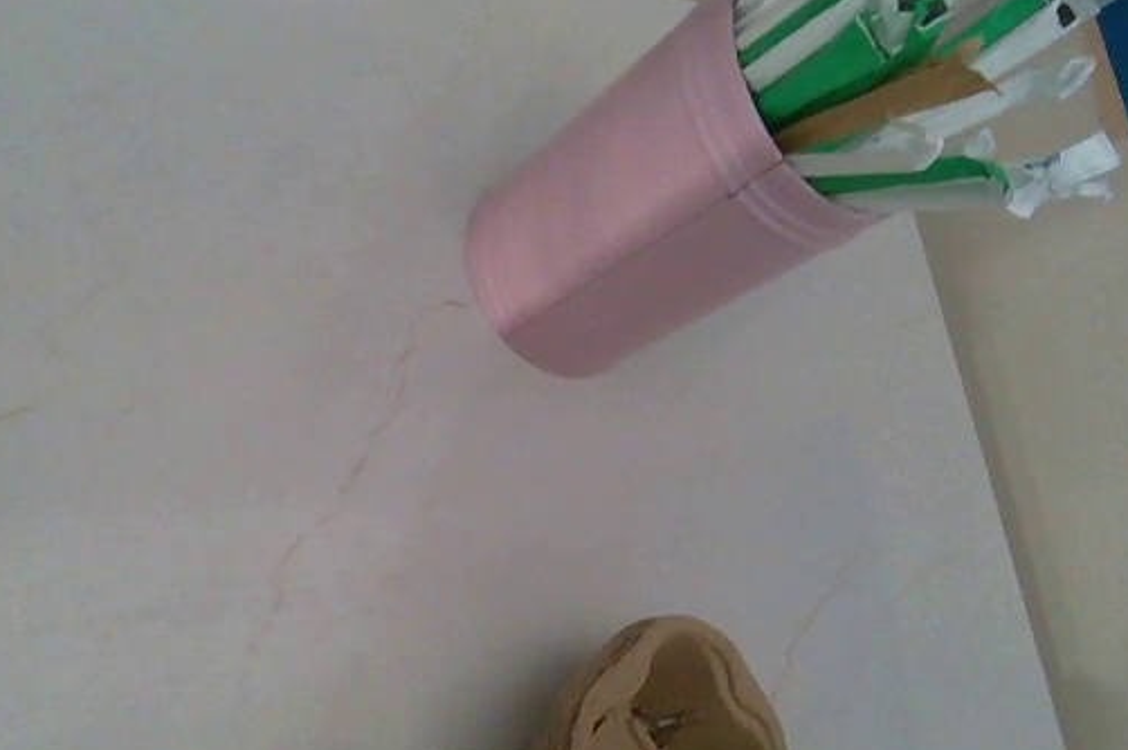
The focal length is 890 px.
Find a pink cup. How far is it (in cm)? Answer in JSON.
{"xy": [661, 207], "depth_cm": 32.0}
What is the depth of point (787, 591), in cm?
47.8
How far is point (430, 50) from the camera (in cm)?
43.1
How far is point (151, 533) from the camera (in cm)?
30.3
